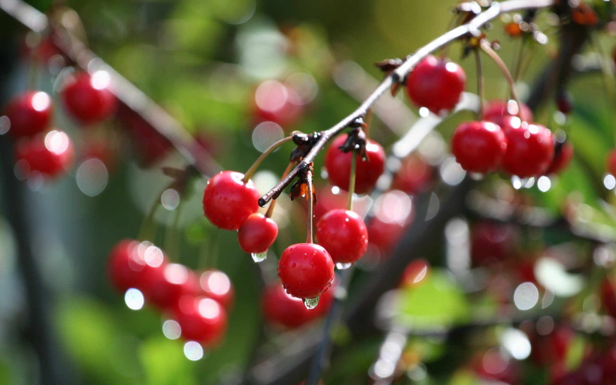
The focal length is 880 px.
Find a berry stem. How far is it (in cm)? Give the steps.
Position in the image: (506, 76)
Opposite edges: (485, 40), (525, 121)
Size in the image = √((525 − 485)² + (121 − 40)²) = 90 px
Actual size ≈ 2.2 cm
Distance from the camera = focal length × actual size ÷ size in the image = 880 × 2.2 ÷ 90 = 21.5 cm
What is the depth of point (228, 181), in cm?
19.4
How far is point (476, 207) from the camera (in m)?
0.302
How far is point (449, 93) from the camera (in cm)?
21.4
